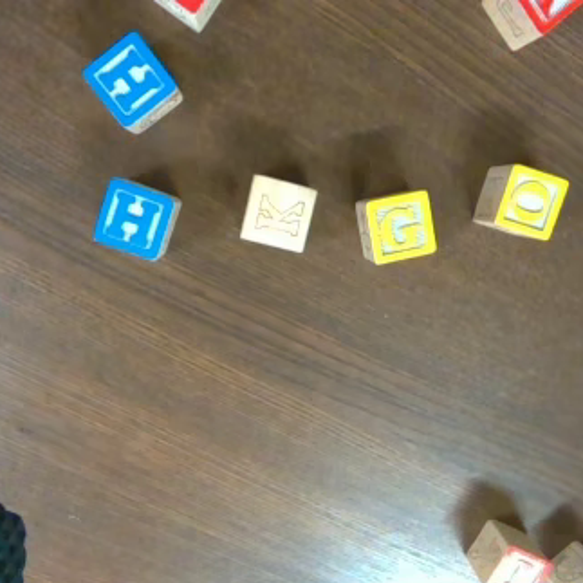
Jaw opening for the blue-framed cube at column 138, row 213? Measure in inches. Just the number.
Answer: 1.3
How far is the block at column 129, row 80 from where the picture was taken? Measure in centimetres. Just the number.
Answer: 25.5
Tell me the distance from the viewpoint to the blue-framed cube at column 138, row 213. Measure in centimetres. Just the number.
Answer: 26.7
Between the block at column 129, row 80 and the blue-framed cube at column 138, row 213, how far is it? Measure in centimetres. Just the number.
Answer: 5.8
